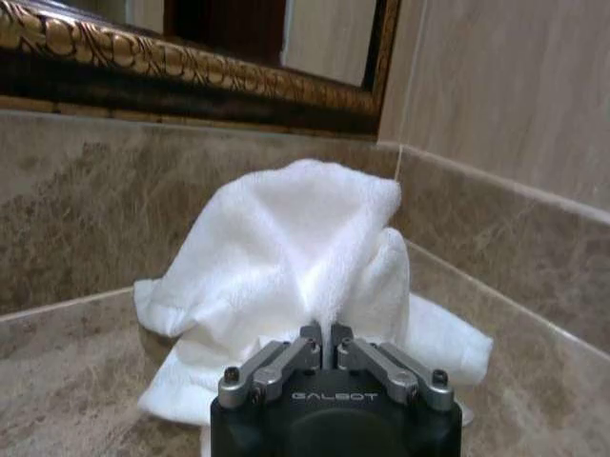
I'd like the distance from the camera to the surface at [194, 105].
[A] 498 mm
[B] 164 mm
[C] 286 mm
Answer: [C] 286 mm
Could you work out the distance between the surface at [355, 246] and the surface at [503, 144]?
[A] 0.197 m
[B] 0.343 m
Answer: [B] 0.343 m
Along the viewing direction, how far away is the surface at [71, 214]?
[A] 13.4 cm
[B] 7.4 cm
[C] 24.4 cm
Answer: [C] 24.4 cm
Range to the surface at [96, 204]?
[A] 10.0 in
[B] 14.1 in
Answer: [A] 10.0 in
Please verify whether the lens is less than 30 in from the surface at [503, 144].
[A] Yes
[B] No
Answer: [A] Yes
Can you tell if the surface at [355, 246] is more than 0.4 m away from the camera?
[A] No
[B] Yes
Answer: [A] No
